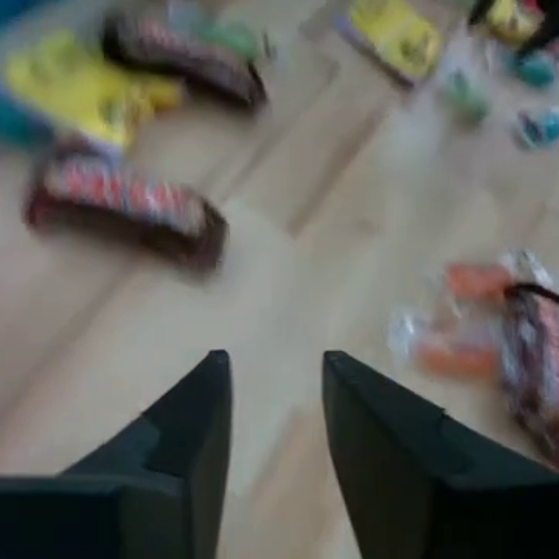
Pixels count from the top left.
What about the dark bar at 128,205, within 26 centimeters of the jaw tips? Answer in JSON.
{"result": true}
